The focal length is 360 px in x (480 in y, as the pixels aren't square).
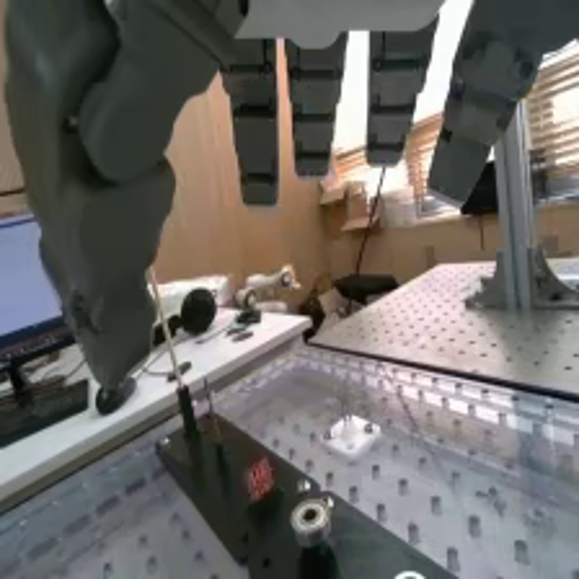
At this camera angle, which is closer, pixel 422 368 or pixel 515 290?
pixel 422 368

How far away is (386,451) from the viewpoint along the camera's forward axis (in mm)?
279

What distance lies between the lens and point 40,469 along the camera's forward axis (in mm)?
568

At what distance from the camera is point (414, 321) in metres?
0.52

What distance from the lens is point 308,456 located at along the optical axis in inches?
11.82

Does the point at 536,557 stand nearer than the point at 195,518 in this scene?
Yes

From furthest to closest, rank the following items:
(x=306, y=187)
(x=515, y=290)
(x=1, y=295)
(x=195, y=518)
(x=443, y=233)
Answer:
1. (x=306, y=187)
2. (x=443, y=233)
3. (x=1, y=295)
4. (x=515, y=290)
5. (x=195, y=518)

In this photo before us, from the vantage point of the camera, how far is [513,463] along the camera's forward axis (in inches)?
9.27

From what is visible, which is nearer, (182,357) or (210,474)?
(210,474)

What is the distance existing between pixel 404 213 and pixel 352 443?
278.9 centimetres

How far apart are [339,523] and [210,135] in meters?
2.73

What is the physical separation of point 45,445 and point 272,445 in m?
0.52

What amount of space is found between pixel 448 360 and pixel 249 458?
0.23 metres

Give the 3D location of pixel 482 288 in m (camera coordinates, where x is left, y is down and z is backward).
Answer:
(-0.284, 0.000, -0.530)

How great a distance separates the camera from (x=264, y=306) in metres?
2.85

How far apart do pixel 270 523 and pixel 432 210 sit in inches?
108.43

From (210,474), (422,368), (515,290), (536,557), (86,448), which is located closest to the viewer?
(536,557)

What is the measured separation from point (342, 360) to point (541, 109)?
241.2 cm

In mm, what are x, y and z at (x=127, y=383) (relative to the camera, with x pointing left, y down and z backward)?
(345, 150, -736)

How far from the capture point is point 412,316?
538mm

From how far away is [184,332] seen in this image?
1.11 meters

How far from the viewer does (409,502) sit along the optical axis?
229mm

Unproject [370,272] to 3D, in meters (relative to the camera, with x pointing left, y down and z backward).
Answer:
(-0.693, -0.105, -3.170)
